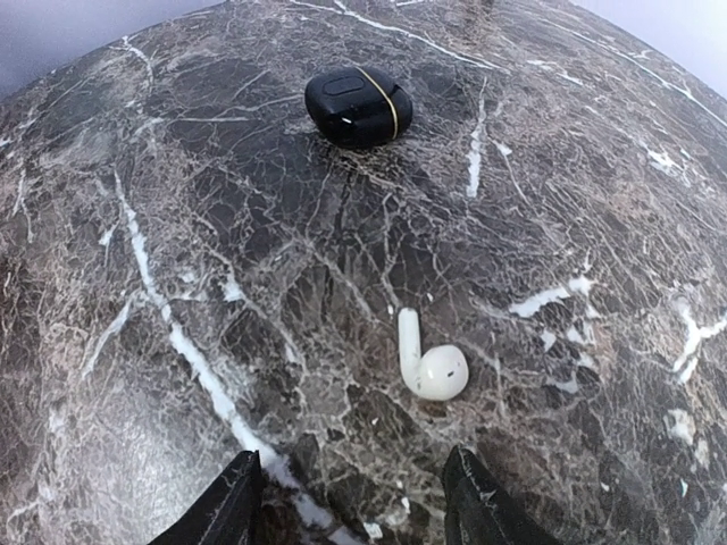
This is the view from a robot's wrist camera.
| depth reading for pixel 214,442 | 102 millimetres |
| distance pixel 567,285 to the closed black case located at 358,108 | 112 millimetres |
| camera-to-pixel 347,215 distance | 150 millimetres |
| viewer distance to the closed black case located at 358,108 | 158 millimetres |
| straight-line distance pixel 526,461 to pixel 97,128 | 279 millimetres |
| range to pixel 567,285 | 129 millimetres |
